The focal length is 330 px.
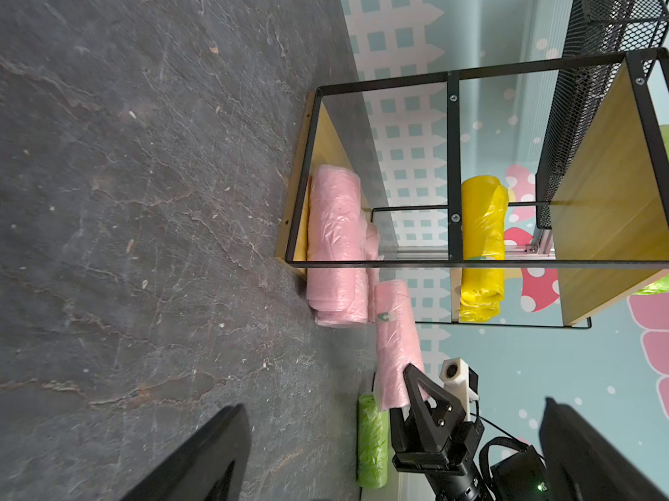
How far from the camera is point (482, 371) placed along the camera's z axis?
0.790m

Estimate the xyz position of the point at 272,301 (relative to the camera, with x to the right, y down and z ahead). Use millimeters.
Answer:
(-54, 44, 322)

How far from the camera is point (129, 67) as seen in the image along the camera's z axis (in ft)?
0.636

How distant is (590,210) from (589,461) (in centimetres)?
40.2

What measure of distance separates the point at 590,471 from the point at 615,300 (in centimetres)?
34.6

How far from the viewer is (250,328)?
29.3 centimetres

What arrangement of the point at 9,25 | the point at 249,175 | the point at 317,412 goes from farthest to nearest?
1. the point at 317,412
2. the point at 249,175
3. the point at 9,25

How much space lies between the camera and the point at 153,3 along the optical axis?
0.207 metres

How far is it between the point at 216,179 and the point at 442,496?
363mm

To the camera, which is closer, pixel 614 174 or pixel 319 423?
pixel 614 174

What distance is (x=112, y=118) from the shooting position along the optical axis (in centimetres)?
18.6

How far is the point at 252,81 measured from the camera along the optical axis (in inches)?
11.59

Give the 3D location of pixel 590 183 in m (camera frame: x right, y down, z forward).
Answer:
(0.312, -0.076, 0.351)

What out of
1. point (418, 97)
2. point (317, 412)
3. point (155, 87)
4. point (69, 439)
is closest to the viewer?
point (69, 439)

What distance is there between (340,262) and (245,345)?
10.1cm

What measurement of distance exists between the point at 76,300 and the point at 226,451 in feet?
0.385

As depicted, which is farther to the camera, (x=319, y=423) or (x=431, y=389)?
(x=319, y=423)

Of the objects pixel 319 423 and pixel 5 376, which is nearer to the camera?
pixel 5 376

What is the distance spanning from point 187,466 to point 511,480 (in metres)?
0.405

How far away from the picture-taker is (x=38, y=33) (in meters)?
0.158

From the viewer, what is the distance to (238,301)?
27.9cm

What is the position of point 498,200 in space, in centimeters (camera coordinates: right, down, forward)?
(18.2, -5.2, 33.7)

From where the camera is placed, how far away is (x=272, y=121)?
1.067ft
